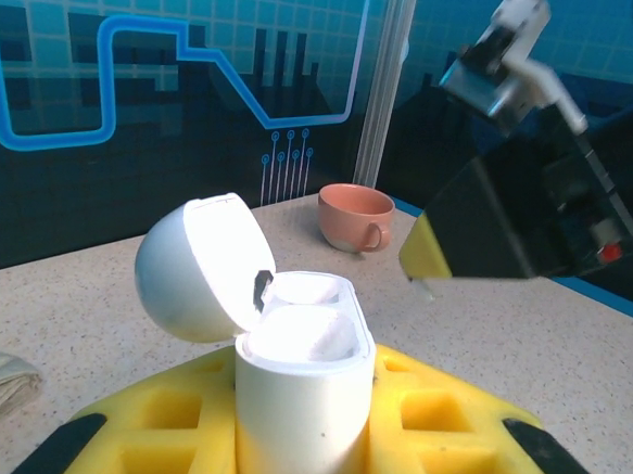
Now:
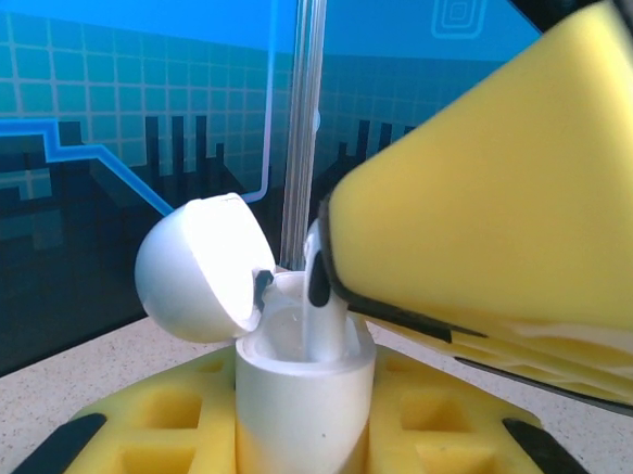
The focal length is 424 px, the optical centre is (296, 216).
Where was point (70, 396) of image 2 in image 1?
hidden
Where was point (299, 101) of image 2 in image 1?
[390, 29]
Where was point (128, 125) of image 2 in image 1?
[242, 34]
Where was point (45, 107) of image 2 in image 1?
[180, 10]
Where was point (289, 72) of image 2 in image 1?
out of view
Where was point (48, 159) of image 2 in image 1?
[178, 58]
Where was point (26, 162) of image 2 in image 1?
[162, 57]
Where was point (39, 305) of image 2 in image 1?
[159, 184]
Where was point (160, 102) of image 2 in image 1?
[270, 16]
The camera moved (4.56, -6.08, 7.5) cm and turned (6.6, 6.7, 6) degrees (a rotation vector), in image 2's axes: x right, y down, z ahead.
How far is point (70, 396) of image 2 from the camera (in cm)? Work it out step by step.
In image 1: hidden, so can't triangulate
Depth: about 47.0 cm
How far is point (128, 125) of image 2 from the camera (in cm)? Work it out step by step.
In image 1: (242, 34)
Lens distortion: small
Without the rotation = (242, 34) rotated by (-6.6, -6.7, -6) degrees = (178, 95)
Shift in x = 178 - 128 = 50 px
Pixels from centre = 178 - 296 = -118 px
Depth = (focal length * move right - pixels from centre * move ahead) / shift = (424 * 4.56 - (-118) * 7.5) / 50 = (1933.44 - (-885)) / 50 = 2818.44 / 50 = 56.4 cm
